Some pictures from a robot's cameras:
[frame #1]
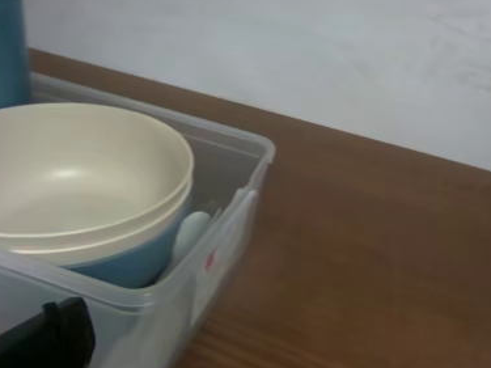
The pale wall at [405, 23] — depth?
53.2 cm
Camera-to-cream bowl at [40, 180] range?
35.6 cm
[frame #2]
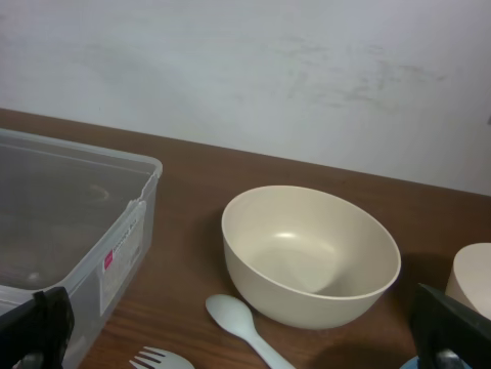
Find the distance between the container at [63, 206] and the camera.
36.5 cm
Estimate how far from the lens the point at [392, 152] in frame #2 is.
61.2 cm
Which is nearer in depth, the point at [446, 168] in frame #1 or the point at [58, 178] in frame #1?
the point at [58, 178] in frame #1
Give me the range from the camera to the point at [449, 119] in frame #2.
57.4 cm
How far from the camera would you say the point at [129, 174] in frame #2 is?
33.1 cm
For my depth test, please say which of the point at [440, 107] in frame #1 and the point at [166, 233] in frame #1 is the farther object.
the point at [440, 107] in frame #1
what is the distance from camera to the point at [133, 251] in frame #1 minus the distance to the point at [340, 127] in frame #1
-36.2 cm
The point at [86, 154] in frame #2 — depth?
32.9 cm
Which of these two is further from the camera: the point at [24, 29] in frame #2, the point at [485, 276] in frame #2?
the point at [24, 29] in frame #2
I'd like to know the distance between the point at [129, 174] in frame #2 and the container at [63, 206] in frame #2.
10.1 cm
